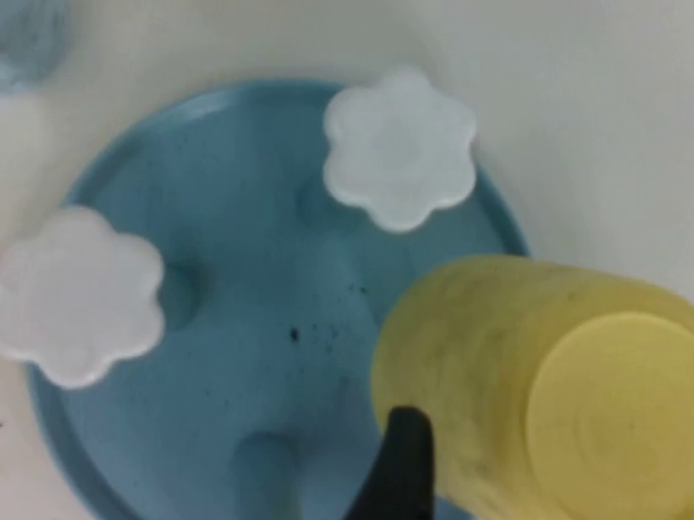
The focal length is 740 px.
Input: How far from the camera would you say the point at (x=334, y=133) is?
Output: The camera is 14.9 centimetres from the point at (x=334, y=133).
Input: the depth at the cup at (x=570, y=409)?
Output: Depth: 14.7 centimetres.
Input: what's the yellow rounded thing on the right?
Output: it looks like a yellow cup with its base facing the camera.
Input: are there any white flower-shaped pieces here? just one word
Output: yes
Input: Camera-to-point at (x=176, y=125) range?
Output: Maybe 28.6 centimetres.
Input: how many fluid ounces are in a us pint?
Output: 16 fluid ounces
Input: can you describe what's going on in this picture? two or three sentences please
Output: a round blue tray-like object with a raised rim sits on a pale surface, with a few pegs sticking up from it. two of the pegs have white flower-shaped tops, and a yellow cup-like object is upside down or tilted at the right. a dark gripper tip pokes in from the bottom, and part of something bluish shows in the top left corner.
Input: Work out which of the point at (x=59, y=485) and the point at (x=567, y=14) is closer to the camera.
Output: Pretty sure it's the point at (x=59, y=485).
